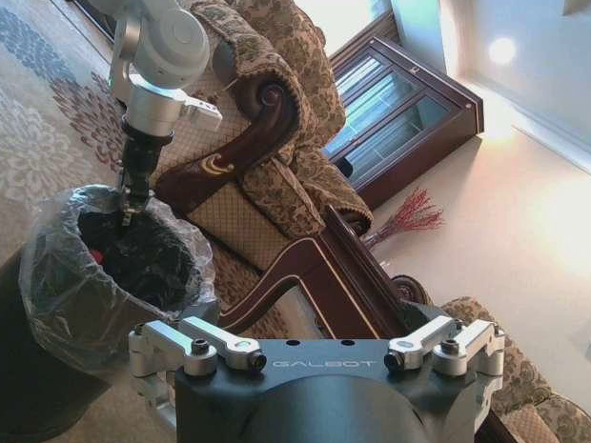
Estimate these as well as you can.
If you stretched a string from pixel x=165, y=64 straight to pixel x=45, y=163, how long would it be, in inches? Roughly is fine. ~27 inches
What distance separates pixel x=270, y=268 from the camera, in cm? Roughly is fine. ~112 centimetres
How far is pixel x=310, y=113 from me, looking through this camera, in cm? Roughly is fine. ~201 centimetres
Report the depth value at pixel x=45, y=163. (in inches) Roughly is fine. ~36 inches
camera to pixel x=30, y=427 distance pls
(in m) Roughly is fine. ~0.47 metres
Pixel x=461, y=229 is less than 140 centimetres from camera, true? no
